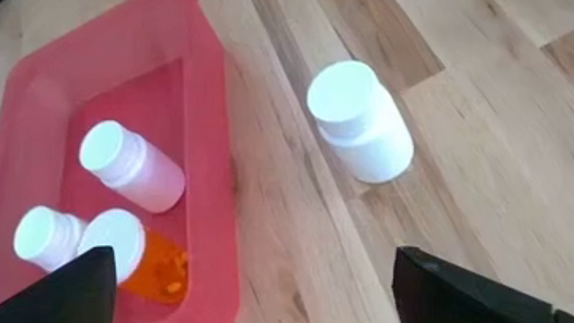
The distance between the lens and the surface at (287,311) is 0.295 m.
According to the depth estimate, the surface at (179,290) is 0.325 m from the camera.
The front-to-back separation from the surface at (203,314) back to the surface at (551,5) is 0.047 m.
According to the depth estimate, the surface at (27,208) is 0.385 m from the camera.
